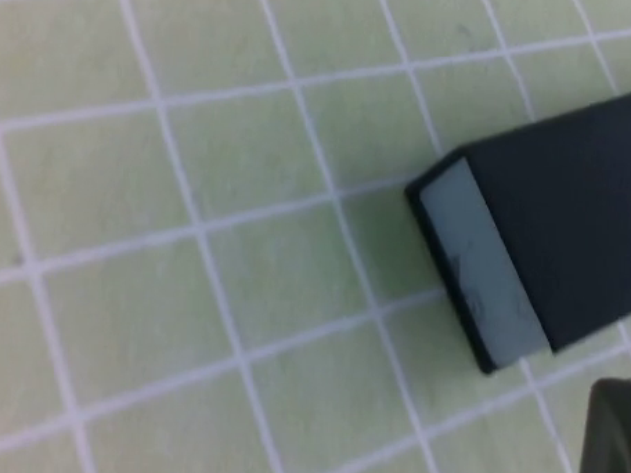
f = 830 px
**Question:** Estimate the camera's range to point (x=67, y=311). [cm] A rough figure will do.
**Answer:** 24 cm

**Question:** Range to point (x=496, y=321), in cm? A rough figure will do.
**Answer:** 26 cm

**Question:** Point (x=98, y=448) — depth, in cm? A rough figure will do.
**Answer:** 23 cm

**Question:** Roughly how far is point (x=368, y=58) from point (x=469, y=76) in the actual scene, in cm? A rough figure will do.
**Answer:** 4 cm

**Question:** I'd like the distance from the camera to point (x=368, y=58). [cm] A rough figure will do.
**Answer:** 30 cm

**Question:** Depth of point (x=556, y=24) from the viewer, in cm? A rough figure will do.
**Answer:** 34 cm

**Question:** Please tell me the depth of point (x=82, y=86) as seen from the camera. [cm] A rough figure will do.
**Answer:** 26 cm

